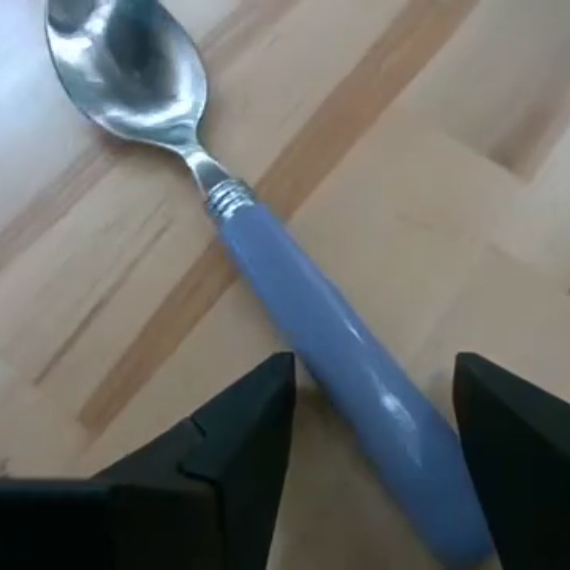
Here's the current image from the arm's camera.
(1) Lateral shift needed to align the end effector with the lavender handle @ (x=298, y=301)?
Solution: Left 1.8 centimeters.
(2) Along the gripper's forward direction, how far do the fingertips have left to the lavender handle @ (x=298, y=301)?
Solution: 0.5 centimeters.
